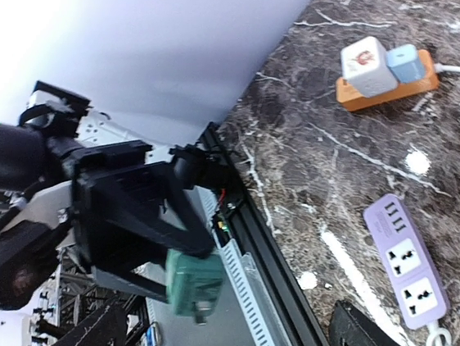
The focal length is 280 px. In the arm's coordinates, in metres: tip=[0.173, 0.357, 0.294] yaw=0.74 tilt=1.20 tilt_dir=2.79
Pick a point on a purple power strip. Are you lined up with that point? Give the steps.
Purple power strip: pixel (405, 257)
Going straight down, the gripper lands at: (414, 301)
Error right in the picture ≈ -0.002 m
Error up in the picture ≈ 0.051 m
Picture right, in the arm's axes = (cos(yaw), sin(yaw)) = (cos(0.74), sin(0.74)) = (0.738, 0.674)
Picture up, in the arm's axes = (-sin(yaw), cos(yaw)) = (-0.674, 0.738)
Move = error right × picture right + error up × picture up = -0.002 × (0.738, 0.674) + 0.051 × (-0.674, 0.738) = (-0.036, 0.036) m
New position = tip + move = (0.173, 0.357) + (-0.036, 0.036) = (0.137, 0.393) m
Length of the move = √((-0.036)² + 0.036²) = 0.051 m
Lined up (within 0.02 m)? 0.051 ≥ 0.02, so no
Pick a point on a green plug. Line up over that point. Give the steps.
Green plug: pixel (195, 279)
Going straight down, the gripper lands at: (414, 301)
Error right in the picture ≈ -0.042 m
Error up in the picture ≈ 0.022 m
Picture right, in the arm's axes = (cos(yaw), sin(yaw)) = (cos(0.74), sin(0.74)) = (0.738, 0.674)
Picture up, in the arm's axes = (-sin(yaw), cos(yaw)) = (-0.674, 0.738)
Move = error right × picture right + error up × picture up = -0.042 × (0.738, 0.674) + 0.022 × (-0.674, 0.738) = (-0.046, -0.012) m
New position = tip + move = (0.173, 0.357) + (-0.046, -0.012) = (0.127, 0.345) m
Length of the move = √((-0.046)² + (-0.012)²) = 0.048 m
Already lined up (within 0.02 m)? 0.048 ≥ 0.02, so no
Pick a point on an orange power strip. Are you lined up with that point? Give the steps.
Orange power strip: pixel (349, 97)
Going straight down, the gripper lands at: (414, 301)
Error right in the picture ≈ -0.014 m
Error up in the picture ≈ 0.296 m
Picture right, in the arm's axes = (cos(yaw), sin(yaw)) = (cos(0.74), sin(0.74)) = (0.738, 0.674)
Picture up, in the arm's axes = (-sin(yaw), cos(yaw)) = (-0.674, 0.738)
Move = error right × picture right + error up × picture up = -0.014 × (0.738, 0.674) + 0.296 × (-0.674, 0.738) = (-0.210, 0.209) m
New position = tip + move = (0.173, 0.357) + (-0.210, 0.209) = (-0.037, 0.566) m
Length of the move = √((-0.210)² + 0.209²) = 0.296 m
Lined up (within 0.02 m)? 0.296 ≥ 0.02, so no
